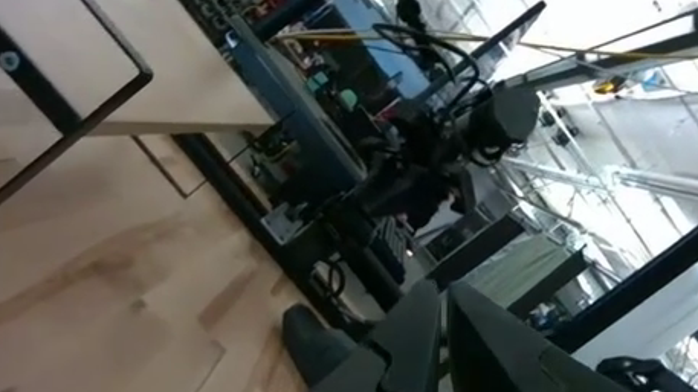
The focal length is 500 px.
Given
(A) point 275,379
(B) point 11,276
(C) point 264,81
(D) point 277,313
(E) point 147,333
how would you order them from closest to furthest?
(B) point 11,276 < (E) point 147,333 < (A) point 275,379 < (D) point 277,313 < (C) point 264,81

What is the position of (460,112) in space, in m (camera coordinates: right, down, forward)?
(0.134, -0.100, 0.585)

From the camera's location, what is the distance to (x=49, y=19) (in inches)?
9.56

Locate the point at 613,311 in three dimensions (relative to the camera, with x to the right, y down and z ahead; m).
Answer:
(0.400, 0.175, 0.704)

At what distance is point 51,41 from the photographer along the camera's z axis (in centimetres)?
23.5

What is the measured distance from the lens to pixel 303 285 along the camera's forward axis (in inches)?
30.40

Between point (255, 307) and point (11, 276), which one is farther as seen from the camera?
point (255, 307)

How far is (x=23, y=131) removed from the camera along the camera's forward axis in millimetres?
448

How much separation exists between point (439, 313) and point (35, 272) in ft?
1.103

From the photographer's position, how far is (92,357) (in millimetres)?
331

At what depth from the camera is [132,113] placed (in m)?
0.277

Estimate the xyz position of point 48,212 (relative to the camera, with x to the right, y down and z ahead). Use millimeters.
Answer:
(-228, 13, 399)

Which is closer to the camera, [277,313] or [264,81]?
[277,313]

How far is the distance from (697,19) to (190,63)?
2173 millimetres

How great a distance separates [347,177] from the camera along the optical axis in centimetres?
92.4

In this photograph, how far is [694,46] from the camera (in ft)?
6.207

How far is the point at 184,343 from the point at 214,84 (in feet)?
0.791

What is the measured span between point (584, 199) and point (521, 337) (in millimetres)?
3886

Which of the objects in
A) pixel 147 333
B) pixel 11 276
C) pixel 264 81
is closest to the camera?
pixel 11 276

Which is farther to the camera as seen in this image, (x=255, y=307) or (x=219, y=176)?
(x=219, y=176)

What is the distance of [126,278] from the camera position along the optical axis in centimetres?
42.6

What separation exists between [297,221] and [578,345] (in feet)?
1.623

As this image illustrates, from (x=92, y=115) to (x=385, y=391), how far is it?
8.11 inches
